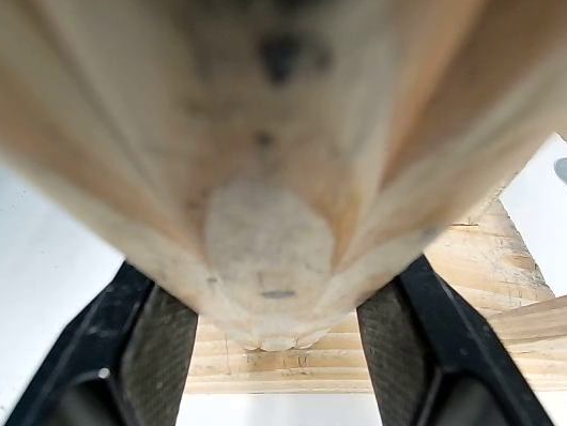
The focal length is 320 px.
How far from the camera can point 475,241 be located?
251mm

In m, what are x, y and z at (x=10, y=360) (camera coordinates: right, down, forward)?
(-0.159, 0.086, 0.182)

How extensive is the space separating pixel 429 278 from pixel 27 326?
0.234 metres

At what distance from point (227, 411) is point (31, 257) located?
17.1 cm

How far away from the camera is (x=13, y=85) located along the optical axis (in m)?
0.035

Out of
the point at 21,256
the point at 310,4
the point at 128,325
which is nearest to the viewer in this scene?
the point at 310,4

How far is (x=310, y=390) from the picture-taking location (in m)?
0.183

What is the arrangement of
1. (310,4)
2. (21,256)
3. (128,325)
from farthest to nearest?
(21,256), (128,325), (310,4)

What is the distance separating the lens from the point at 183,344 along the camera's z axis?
0.073 metres

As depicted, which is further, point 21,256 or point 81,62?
point 21,256

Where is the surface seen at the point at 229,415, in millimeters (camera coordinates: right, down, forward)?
(-29, 110, 175)

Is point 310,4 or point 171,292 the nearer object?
point 310,4

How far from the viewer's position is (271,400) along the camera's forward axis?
0.182m

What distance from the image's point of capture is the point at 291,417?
0.178m

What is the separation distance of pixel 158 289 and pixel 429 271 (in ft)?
0.176

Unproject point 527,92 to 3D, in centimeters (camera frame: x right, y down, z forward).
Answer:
(2.9, -1.4, 4.0)

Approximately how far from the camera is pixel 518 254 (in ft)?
0.834

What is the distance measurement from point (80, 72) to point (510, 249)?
29.7 cm

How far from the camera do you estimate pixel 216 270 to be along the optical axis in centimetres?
5.8

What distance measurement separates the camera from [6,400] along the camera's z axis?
0.557 ft

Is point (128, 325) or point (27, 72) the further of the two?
point (128, 325)

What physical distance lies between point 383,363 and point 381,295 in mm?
15
